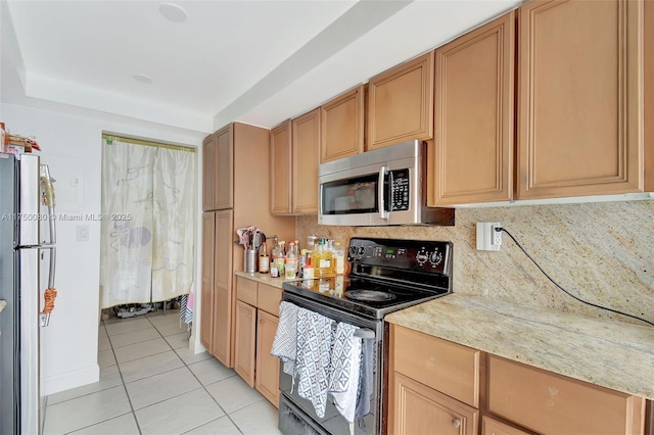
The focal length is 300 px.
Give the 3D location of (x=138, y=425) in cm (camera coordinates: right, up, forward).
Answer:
(-116, -127, 185)

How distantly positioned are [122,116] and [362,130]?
1940 mm

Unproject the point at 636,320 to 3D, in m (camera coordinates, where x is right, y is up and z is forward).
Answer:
(1.16, -0.39, 1.14)

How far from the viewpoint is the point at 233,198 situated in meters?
2.44

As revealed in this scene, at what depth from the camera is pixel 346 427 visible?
1.38 meters

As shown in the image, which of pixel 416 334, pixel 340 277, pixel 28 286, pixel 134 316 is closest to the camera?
pixel 416 334

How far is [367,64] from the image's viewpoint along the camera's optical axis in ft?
5.15

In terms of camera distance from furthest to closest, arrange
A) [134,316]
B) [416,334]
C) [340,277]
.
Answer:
[134,316] > [340,277] > [416,334]

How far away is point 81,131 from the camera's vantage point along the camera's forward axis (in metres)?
2.36

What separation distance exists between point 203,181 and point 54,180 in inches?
43.1

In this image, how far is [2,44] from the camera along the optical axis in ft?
4.59

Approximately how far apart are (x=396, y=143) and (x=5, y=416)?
7.27 feet

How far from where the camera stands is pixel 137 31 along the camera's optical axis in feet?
5.28

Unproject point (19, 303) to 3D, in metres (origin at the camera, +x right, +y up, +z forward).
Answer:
(-1.40, -0.39, 1.37)

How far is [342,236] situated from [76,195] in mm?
2091

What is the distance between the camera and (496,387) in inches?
37.5

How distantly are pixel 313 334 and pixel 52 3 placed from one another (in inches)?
78.2

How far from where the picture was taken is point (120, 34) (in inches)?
64.4

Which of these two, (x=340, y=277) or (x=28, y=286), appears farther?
(x=340, y=277)

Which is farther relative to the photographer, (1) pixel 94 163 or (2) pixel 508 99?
(1) pixel 94 163

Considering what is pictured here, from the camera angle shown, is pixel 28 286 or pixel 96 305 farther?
pixel 96 305

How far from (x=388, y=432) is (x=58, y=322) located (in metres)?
2.51

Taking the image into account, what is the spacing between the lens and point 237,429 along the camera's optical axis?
1.82 m
